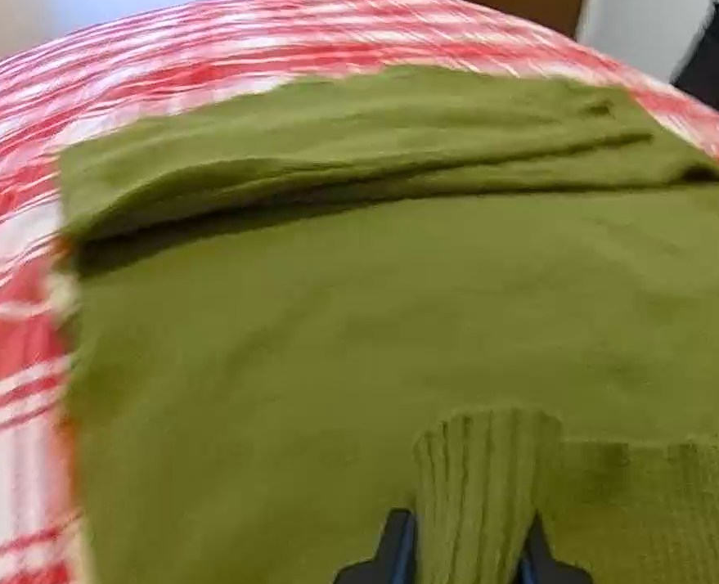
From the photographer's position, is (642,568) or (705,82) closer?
(642,568)

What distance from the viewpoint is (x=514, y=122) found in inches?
12.21

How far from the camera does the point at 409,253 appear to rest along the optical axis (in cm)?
20.2

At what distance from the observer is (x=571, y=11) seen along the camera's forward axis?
2341mm

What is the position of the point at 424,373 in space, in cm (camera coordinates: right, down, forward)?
(2.0, 2.5, 15.3)

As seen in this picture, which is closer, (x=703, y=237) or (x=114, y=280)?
(x=114, y=280)

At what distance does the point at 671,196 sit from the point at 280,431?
269 millimetres

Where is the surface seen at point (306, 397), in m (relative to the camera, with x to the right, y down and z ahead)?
(-0.016, 0.030, 0.145)

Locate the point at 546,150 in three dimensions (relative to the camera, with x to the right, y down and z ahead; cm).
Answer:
(10.6, -8.9, 27.7)

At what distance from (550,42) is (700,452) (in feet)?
2.323

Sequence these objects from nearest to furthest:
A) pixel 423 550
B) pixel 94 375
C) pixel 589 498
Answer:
1. pixel 423 550
2. pixel 589 498
3. pixel 94 375

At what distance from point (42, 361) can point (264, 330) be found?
0.089 meters

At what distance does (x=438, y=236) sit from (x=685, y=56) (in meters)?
2.526

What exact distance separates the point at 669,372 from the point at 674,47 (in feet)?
8.521

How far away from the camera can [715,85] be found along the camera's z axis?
1561 millimetres

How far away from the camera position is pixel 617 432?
136 mm

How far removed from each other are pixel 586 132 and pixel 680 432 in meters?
0.236

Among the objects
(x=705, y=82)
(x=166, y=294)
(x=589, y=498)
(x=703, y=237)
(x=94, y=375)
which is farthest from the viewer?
(x=705, y=82)

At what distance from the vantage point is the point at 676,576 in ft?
0.318

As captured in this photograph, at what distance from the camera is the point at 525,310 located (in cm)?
17.8

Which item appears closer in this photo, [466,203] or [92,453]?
[92,453]

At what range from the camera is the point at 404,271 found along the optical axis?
19.3cm

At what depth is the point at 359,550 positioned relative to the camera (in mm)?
108
